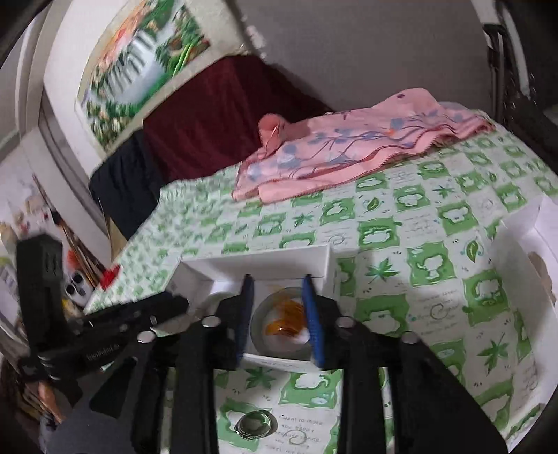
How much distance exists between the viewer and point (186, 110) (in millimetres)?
491

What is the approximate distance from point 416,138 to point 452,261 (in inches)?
8.64

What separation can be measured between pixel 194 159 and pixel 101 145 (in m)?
0.958

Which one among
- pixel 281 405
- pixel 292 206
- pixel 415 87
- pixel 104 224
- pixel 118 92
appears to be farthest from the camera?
pixel 104 224

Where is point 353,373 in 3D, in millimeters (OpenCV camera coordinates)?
(21, 40, 47)

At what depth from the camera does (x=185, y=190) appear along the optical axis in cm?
58.8

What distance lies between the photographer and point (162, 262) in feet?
1.156

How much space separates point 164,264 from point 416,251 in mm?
377

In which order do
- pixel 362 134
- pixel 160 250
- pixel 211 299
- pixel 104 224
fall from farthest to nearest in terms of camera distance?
pixel 104 224
pixel 160 250
pixel 362 134
pixel 211 299

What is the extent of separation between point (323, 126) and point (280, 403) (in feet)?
1.890

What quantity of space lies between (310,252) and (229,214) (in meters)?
0.224

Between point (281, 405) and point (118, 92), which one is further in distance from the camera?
point (118, 92)

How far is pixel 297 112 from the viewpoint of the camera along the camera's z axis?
1.852 ft

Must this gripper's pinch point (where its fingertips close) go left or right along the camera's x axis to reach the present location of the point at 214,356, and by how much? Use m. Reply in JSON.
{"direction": "left", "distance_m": 0.022}

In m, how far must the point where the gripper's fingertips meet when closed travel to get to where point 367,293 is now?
0.084

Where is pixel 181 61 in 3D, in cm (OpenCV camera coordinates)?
(-33.5, -58.5, 52.3)

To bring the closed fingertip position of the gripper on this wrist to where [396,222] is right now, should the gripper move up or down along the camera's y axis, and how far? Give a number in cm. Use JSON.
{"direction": "up", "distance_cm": 4.3}

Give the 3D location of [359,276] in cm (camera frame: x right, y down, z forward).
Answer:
(7.4, 4.3, 17.9)

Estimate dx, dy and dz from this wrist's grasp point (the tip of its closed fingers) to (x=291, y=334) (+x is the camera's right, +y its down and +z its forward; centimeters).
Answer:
(1.1, 5.1, 3.3)

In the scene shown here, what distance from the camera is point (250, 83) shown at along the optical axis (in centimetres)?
42.7

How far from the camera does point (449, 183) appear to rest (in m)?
0.200

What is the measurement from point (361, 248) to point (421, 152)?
0.194 m

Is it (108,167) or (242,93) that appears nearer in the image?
(242,93)

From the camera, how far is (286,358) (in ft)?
0.489

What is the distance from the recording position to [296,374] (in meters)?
0.137

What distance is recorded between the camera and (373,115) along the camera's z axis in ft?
1.508

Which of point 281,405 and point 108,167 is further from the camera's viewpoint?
point 108,167
